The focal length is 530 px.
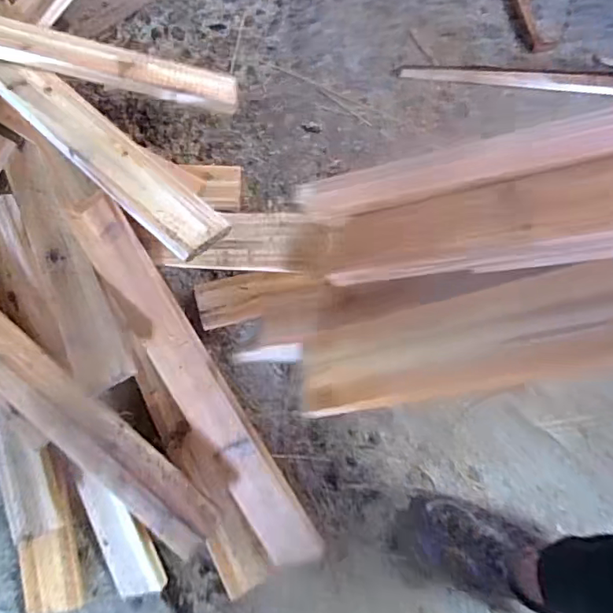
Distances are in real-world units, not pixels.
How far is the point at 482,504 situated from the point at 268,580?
284 mm

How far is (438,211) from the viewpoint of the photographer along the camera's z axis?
1.309ft

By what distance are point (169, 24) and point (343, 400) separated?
667 millimetres

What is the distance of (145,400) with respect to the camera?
0.69 meters

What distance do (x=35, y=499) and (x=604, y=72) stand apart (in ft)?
3.33

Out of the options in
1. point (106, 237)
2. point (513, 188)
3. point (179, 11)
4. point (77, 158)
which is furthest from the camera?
point (179, 11)

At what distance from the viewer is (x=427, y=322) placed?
1.302ft

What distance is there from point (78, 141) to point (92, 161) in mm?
33

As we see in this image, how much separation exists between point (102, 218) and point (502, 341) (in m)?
0.42

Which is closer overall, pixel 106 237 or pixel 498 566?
pixel 106 237

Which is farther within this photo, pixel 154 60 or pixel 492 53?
pixel 492 53

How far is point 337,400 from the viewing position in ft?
1.41

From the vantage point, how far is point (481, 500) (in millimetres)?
753

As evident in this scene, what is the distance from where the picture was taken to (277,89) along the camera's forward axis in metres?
0.78

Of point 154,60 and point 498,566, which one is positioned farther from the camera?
point 498,566

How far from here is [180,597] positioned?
2.234 feet

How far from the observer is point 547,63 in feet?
2.80

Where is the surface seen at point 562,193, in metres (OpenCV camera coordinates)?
(0.159, -0.075, 0.350)

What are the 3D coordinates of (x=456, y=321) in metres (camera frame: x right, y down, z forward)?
(0.100, 0.006, 0.385)

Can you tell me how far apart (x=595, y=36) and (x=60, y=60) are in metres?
0.85

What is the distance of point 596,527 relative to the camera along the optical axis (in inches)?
30.81

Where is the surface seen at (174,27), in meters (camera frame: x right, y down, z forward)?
(-0.212, -0.450, 0.763)

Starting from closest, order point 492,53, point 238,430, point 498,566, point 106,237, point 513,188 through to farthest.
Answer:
point 513,188
point 106,237
point 238,430
point 498,566
point 492,53
